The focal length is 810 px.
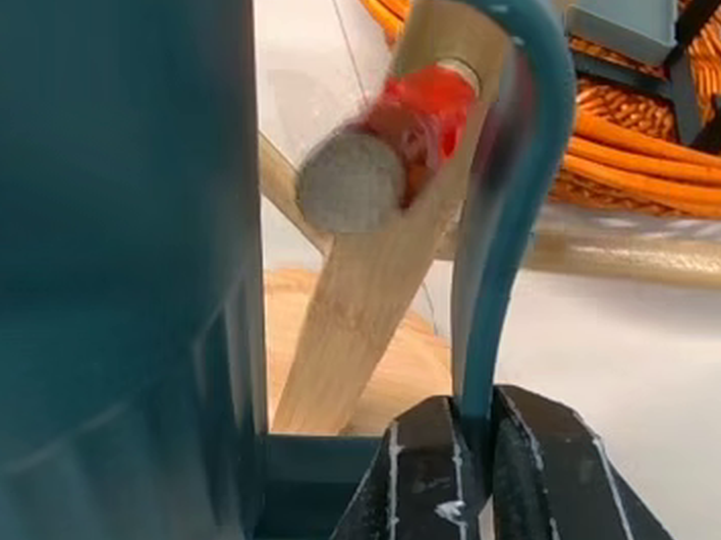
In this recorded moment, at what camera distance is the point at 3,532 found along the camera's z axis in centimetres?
7.4

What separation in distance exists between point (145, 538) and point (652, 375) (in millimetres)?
226

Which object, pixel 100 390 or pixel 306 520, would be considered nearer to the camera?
pixel 100 390

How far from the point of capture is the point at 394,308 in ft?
0.503

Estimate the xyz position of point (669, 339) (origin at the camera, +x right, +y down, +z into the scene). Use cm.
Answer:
(10.9, 2.5, 28.0)

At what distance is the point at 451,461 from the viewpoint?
0.077 m

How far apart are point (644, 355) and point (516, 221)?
220mm

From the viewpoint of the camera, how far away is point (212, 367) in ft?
0.262

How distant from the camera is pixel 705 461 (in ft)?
0.863

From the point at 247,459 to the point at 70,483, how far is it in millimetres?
28

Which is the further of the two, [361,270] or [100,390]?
[361,270]

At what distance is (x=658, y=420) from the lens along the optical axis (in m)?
0.267

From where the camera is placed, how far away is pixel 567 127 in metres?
0.072

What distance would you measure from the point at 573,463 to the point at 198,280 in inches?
1.53

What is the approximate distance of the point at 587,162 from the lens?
0.270m

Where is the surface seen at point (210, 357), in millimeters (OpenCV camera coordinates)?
(-15, 9, 79)

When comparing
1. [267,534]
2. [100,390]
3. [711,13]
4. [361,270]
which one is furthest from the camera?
[711,13]

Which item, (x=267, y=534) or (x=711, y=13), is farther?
(x=711, y=13)

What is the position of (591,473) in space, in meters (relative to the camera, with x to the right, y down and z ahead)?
(0.022, 0.019, 0.073)

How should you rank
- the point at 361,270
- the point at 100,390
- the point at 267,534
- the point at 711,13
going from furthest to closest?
1. the point at 711,13
2. the point at 361,270
3. the point at 267,534
4. the point at 100,390

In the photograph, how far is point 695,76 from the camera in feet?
1.171

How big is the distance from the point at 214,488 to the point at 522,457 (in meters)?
0.036
